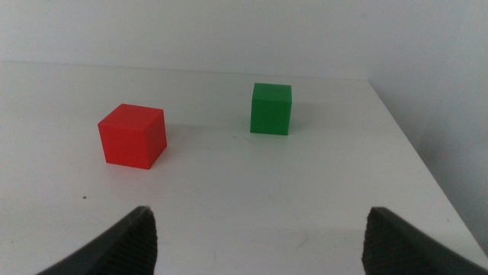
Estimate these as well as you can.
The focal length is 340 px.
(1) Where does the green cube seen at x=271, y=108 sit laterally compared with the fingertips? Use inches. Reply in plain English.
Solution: Roughly 1.0 inches to the right for the green cube seen at x=271, y=108.
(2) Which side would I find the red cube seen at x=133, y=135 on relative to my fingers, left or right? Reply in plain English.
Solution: Pretty sure it's left.
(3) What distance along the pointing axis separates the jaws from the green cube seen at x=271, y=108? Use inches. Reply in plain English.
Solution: About 12.7 inches.
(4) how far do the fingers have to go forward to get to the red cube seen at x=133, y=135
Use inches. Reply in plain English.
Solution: 9.6 inches forward.
